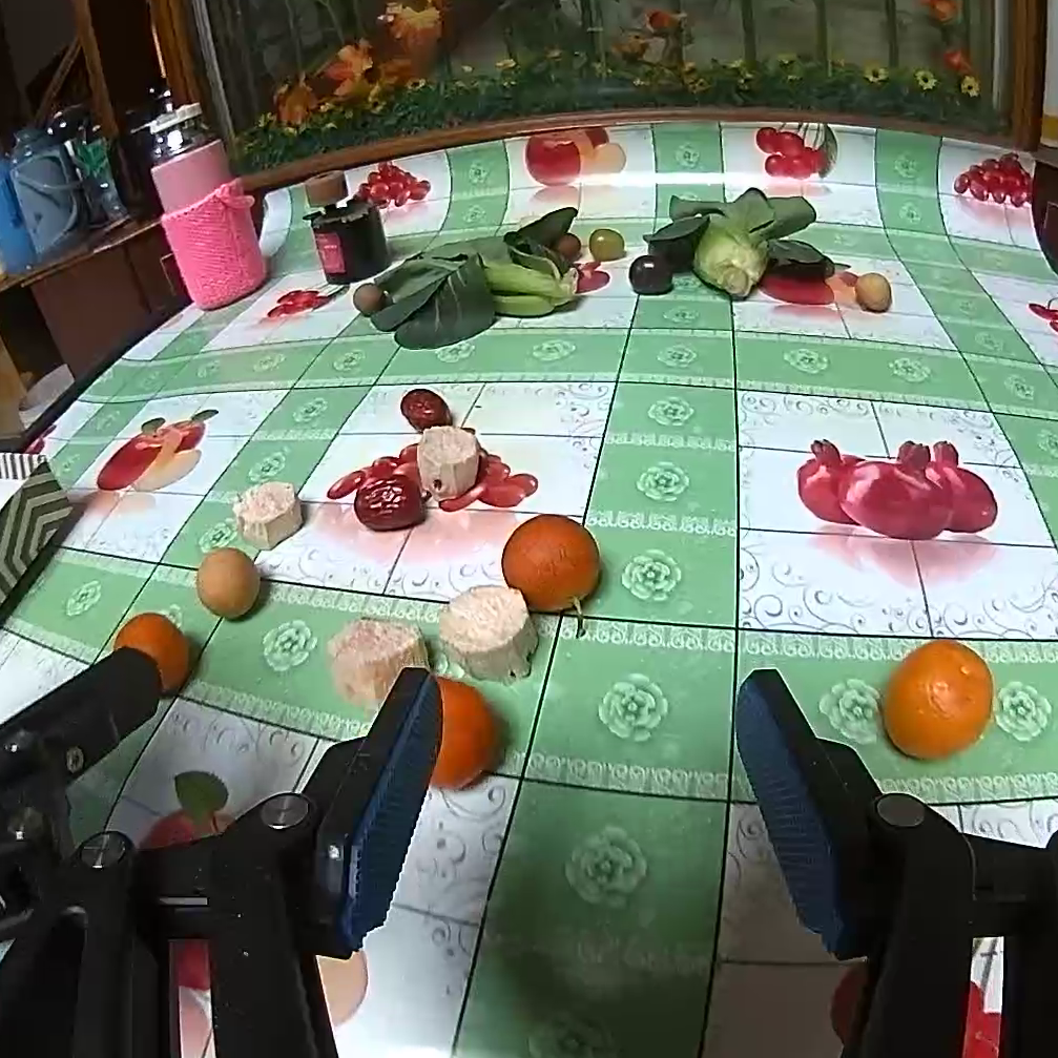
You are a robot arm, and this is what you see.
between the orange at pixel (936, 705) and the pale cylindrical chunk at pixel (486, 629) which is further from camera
The pale cylindrical chunk.
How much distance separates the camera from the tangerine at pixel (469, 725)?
16.6 centimetres.
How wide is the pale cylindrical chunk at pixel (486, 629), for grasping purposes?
3.0 centimetres.
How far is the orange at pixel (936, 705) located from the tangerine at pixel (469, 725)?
12.5 centimetres.
